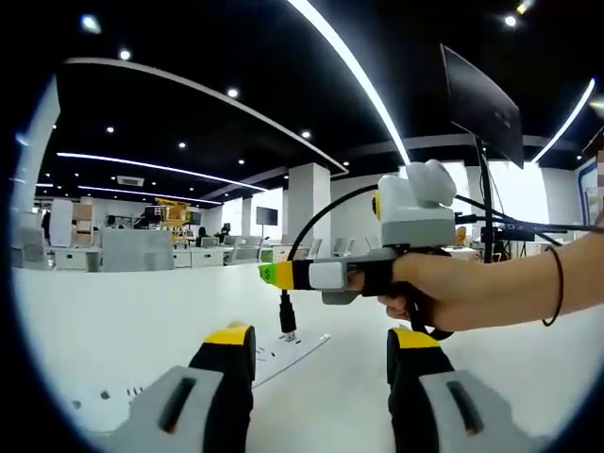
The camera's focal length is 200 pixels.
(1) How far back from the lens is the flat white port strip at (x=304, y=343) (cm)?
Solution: approximately 19.4 centimeters
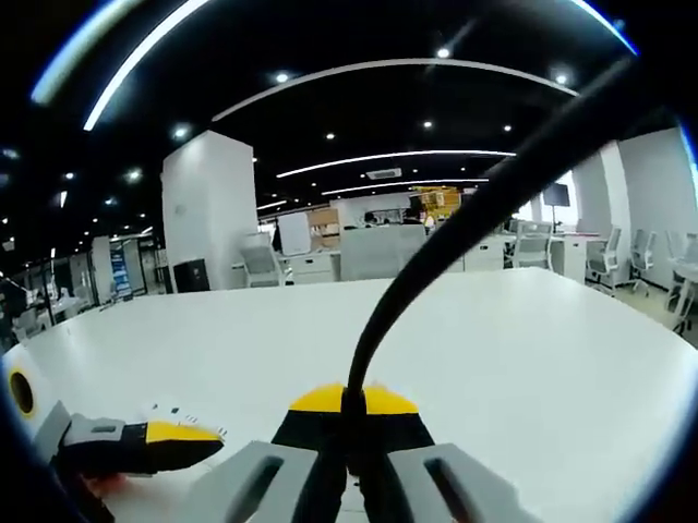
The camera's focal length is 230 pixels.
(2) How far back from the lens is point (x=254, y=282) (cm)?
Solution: approximately 232.7 centimeters
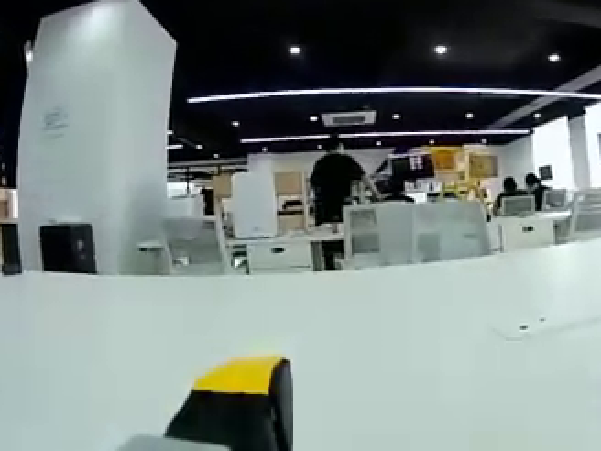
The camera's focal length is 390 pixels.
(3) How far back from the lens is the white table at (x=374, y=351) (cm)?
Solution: approximately 41.7 centimeters
